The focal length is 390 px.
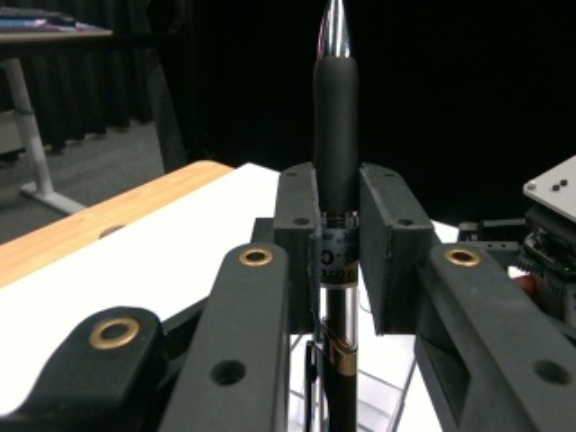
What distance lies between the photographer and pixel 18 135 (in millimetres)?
1607

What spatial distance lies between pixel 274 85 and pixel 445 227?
30.02 inches

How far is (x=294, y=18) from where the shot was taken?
0.98 meters

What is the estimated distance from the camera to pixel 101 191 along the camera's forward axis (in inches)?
71.33

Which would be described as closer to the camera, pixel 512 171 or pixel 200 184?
pixel 200 184

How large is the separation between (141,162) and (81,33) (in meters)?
1.02

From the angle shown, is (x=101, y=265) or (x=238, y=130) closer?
(x=101, y=265)

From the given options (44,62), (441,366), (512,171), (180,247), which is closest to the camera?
(441,366)

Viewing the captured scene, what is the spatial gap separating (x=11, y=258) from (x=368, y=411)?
1.312 ft

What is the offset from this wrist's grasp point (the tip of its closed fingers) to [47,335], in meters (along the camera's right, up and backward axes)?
(-0.207, -0.103, -0.221)

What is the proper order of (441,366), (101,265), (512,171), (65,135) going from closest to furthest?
(441,366) < (101,265) < (512,171) < (65,135)

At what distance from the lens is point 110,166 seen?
205.1 centimetres

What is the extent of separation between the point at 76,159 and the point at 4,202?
46.6cm

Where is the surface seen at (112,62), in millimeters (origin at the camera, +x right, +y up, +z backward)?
(-999, 880, -2283)

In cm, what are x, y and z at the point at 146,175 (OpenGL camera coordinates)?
(-69.3, 19.9, -196.8)

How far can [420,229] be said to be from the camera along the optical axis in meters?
0.08

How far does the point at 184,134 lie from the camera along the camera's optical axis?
1.49 meters

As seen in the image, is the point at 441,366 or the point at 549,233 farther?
the point at 549,233

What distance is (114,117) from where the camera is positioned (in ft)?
7.99

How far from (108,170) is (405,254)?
214.6cm

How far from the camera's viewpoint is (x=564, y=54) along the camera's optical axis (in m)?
0.60

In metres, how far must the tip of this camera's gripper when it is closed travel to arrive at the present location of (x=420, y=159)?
0.77

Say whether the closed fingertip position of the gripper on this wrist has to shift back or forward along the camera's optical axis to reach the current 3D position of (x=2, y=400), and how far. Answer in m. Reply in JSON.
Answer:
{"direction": "forward", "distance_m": 0.171}

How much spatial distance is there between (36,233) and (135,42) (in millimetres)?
957

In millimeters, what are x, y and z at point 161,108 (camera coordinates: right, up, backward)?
(-466, 396, -1469)

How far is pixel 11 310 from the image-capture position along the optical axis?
0.35m

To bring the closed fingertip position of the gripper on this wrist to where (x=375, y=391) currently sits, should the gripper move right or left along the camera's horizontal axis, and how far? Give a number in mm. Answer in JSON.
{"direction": "right", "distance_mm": 58}
